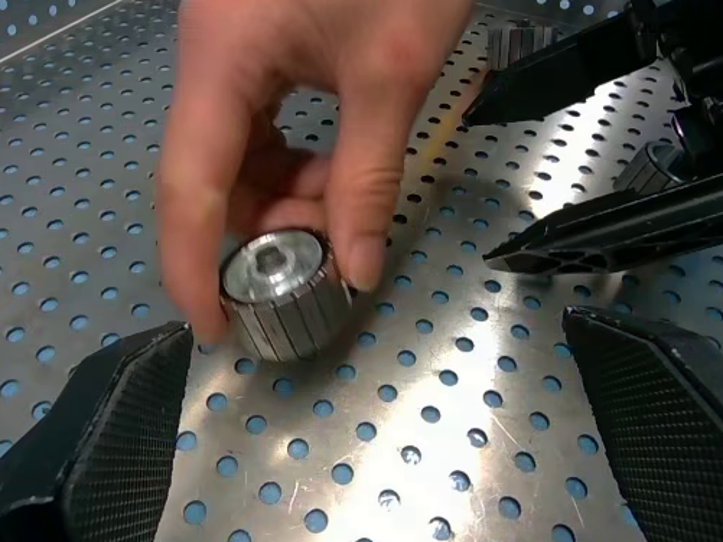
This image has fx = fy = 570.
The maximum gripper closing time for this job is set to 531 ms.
> The roller at [276, 287] vs the spot at pixel [527, 235]: is the first one nearer the camera? (Y/N)
Y
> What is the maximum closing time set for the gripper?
531 ms
> The roller at [276, 287] from the spot at pixel [124, 189], distance? In mm, please. Answer in a sentence.
Taking depth into account, the roller at [276, 287] and the spot at pixel [124, 189] are 145 millimeters apart.
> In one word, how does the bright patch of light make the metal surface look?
Shiny
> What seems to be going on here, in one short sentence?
A person's hand is placing or picking up a ridged metal cylinder on a perforated metal surface.
> Find the depth of the spot at pixel [124, 189]. In mm, please. Answer in a sentence.
The spot at pixel [124, 189] lies at roughly 273 millimeters from the camera.
> Can you tell if the spot at pixel [146, 526] is more than 140 millimeters away from the camera? (Y/N)
N
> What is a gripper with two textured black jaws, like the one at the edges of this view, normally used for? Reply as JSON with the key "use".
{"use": "grasping and holding objects"}
